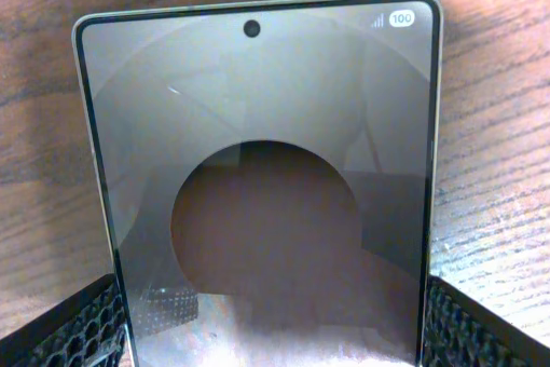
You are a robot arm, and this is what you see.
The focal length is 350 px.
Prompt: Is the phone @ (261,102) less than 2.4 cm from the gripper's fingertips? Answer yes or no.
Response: no

